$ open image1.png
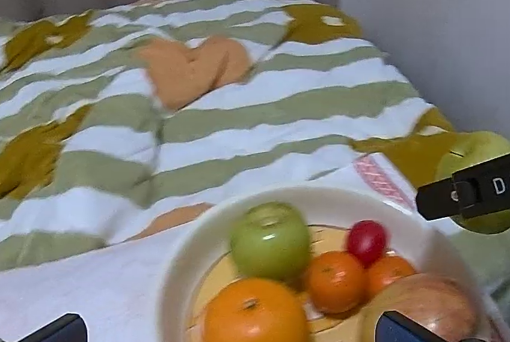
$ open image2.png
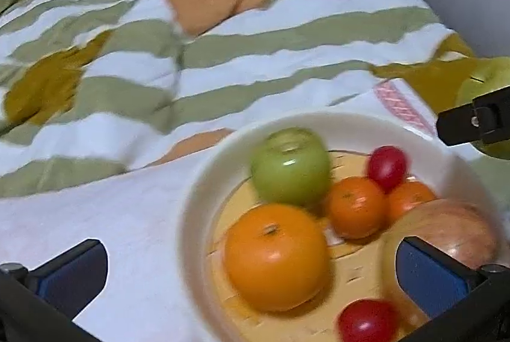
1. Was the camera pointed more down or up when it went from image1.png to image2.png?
down
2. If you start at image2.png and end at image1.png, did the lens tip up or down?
up
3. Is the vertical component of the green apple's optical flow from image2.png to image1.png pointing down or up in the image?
down
